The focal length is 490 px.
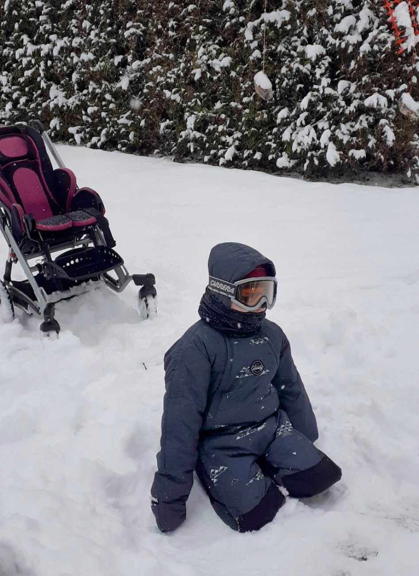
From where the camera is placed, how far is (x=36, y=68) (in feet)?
28.6

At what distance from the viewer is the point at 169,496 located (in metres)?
1.88

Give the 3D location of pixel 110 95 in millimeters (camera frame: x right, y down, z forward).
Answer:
(-1599, -3118, 7898)

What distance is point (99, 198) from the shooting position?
3914 mm

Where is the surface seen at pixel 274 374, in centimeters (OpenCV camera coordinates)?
(29, 39, 219)

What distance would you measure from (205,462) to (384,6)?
5806 mm

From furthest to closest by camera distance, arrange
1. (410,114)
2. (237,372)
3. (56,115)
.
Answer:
1. (56,115)
2. (410,114)
3. (237,372)

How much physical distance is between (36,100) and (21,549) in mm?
8910

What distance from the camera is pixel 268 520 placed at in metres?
1.92

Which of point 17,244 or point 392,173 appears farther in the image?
point 392,173

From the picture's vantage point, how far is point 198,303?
12.9ft

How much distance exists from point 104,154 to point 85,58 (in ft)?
5.07

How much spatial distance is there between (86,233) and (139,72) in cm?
482

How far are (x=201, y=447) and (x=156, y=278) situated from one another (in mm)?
2477

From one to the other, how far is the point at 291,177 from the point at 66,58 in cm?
451

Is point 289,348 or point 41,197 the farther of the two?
point 41,197

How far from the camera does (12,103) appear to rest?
30.3ft

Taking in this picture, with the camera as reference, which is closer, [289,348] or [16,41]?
[289,348]

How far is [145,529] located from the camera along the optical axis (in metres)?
1.94

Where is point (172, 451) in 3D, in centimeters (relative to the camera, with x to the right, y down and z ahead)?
(-15, 65, 192)

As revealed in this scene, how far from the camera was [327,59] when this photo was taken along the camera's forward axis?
19.7 feet

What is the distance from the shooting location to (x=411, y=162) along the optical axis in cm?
627

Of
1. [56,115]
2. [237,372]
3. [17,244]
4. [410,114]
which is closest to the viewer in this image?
[237,372]
